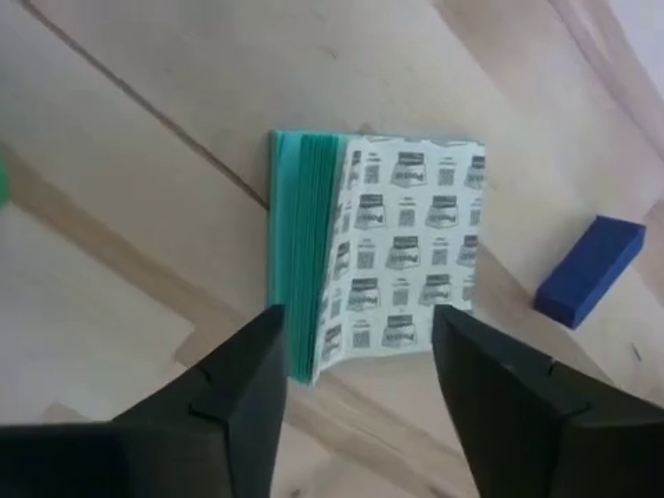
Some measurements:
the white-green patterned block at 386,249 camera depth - 16 centimetres
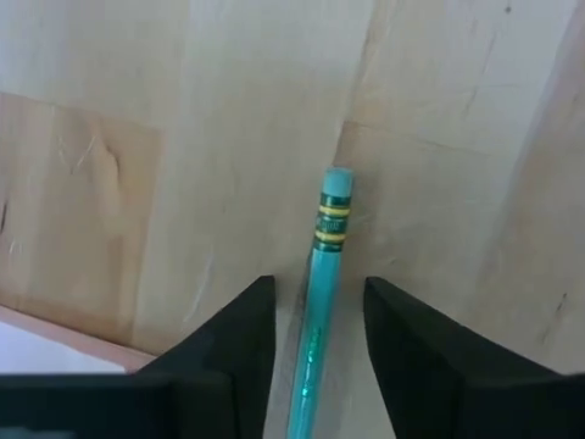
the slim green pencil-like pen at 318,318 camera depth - 11 centimetres
